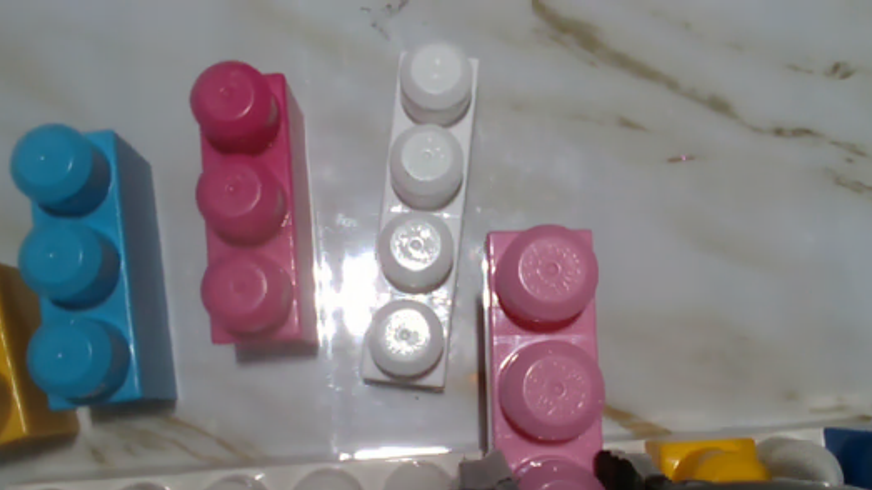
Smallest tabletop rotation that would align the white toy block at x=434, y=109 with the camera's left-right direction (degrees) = 84
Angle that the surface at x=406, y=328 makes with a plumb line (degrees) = 86
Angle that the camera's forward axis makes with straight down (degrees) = 12
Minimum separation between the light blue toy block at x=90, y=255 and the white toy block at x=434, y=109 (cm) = 7
